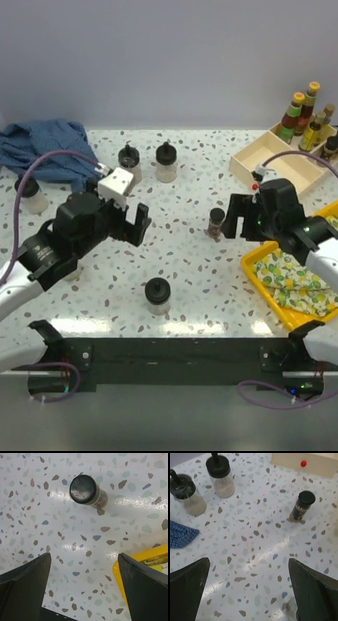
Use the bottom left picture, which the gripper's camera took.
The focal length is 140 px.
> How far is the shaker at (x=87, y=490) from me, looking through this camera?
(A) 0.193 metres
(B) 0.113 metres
A
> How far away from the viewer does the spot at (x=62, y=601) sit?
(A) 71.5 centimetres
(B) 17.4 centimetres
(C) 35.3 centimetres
C
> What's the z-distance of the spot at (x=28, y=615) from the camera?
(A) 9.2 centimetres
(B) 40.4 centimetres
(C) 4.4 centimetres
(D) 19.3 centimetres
A
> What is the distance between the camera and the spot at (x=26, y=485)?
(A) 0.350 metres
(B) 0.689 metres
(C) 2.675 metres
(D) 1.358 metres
A
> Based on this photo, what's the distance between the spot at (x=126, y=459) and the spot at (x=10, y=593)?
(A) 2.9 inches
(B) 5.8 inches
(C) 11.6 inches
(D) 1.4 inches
C
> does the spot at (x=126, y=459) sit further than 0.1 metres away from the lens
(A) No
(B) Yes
B
